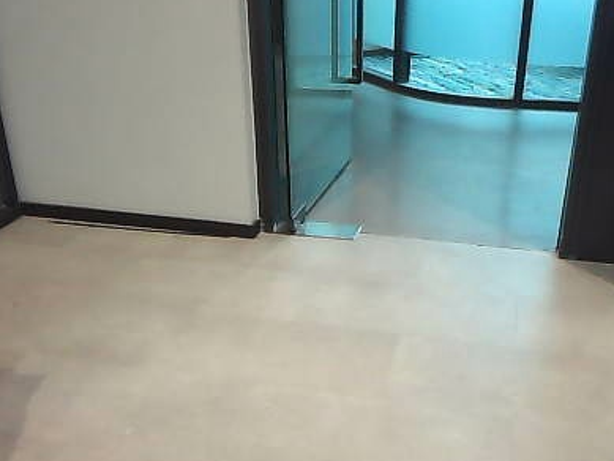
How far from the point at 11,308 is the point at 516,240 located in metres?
1.68

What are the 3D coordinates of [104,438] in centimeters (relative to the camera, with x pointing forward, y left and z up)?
(158.3, 44.1, -45.5)

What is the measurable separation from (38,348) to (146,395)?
1.304 ft

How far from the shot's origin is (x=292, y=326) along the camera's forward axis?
201.4cm

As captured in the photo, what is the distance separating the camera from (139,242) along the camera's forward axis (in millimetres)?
2610

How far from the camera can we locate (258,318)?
2069 millimetres

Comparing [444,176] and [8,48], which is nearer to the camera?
[8,48]

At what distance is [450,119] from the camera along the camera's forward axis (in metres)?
4.17

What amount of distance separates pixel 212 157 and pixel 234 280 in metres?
0.50

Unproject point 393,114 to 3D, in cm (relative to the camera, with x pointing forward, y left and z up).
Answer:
(434.5, -52.5, 70.0)

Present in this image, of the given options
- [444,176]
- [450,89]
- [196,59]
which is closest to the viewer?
[196,59]

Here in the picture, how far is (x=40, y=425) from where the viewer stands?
1634mm

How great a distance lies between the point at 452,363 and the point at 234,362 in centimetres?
56.4

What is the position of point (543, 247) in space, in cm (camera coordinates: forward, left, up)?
(248.8, -83.7, -5.8)

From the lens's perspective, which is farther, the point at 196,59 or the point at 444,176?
the point at 444,176

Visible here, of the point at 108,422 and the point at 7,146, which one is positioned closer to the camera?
the point at 108,422

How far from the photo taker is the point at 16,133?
2.75 m

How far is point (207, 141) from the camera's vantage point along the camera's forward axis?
2.54 metres

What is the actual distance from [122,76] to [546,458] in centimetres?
185.1

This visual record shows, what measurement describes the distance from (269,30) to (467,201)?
3.647 feet

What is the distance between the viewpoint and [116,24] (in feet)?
8.08

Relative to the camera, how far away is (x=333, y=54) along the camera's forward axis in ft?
10.08

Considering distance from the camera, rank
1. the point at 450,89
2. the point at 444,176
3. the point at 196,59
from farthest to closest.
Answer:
the point at 450,89
the point at 444,176
the point at 196,59
